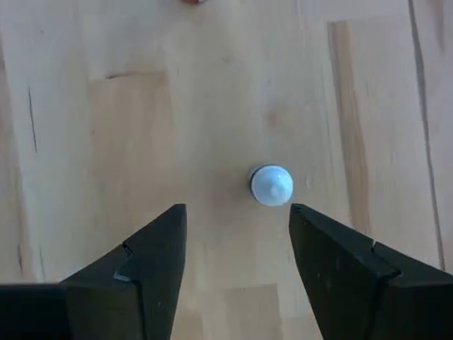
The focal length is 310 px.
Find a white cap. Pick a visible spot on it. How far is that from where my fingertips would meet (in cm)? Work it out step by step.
Where the fingertips would meet: at (245, 220), depth ≈ 10.9 cm
White cap: at (272, 185), depth ≈ 13.2 cm
Ahead = object depth − fingertip depth = 13.2 − 10.9 = 2.3 cm
Right of the fingertips ≈ 1.4 cm
Down from the fingertips ≈ -1.1 cm
Distance = √(ahead² + right² + down²) = √(2.3² + 1.4² + (-1.1)²) = 2.9 cm
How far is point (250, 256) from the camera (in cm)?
16.7
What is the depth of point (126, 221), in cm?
17.0
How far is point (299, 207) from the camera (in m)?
0.106
